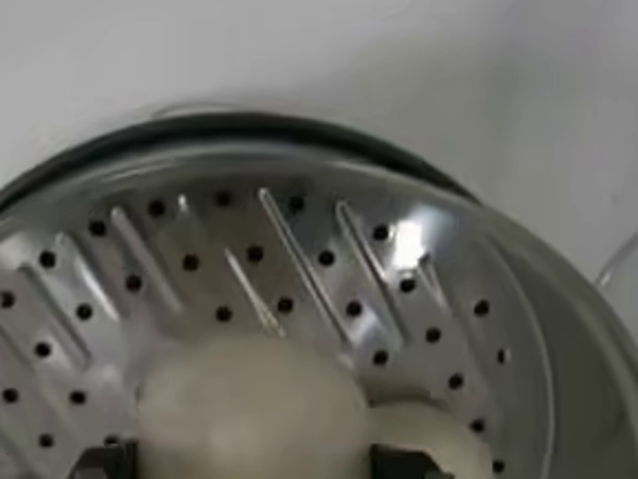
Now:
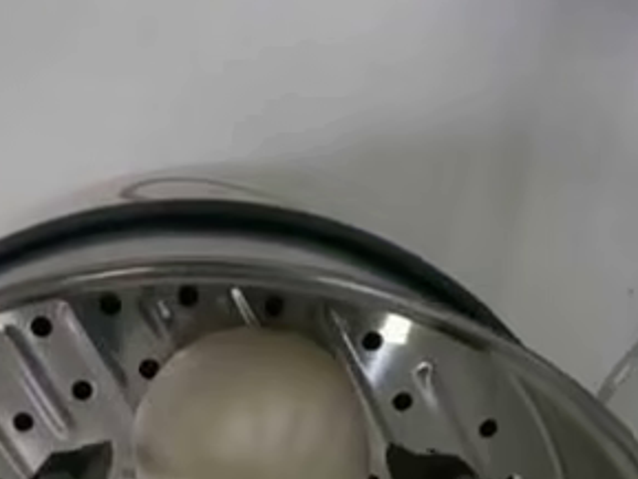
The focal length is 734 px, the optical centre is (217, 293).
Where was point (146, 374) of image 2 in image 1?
[189, 267]
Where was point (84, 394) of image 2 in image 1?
[136, 286]
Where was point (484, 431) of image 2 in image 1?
[478, 310]
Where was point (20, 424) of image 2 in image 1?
[83, 314]
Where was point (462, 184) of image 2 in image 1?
[463, 100]
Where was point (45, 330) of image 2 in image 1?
[101, 230]
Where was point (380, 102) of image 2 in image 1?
[386, 24]
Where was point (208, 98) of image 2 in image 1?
[226, 24]
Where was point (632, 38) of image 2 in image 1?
out of view
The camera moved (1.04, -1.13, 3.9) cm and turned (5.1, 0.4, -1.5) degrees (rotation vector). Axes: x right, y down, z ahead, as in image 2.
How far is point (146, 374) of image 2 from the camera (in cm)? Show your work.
In image 1: (189, 267)
Lens distortion: small
Corrected for the turn = (189, 267) rotated by (-5.1, -0.4, 1.5) degrees = (184, 332)
Shift in y = 332 - 374 = -42 px
Pixels from centre = 332 - 293 = 39 px
Depth = (focal length × move down - pixels from centre × move ahead) / shift = (734 × (-1.13) - 39 × 3.9) / (-42) = (-829.42 - 152.1) / (-42) = -981.52 / (-42) = 23.4 cm
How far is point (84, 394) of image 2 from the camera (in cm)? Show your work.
In image 1: (136, 286)
Lens distortion: small
Corrected for the turn = (136, 286) rotated by (-5.1, -0.4, 1.5) degrees = (130, 349)
Shift in x = 130 - 84 = 46 px
Pixels from centre = 130 - 217 = -87 px
Depth = (focal length × move right - pixels from centre × move ahead) / shift = (734 × 1.04 - (-87) × 3.9) / 46 = (763.36 - (-339.3)) / 46 = 1102.66 / 46 = 24.0 cm
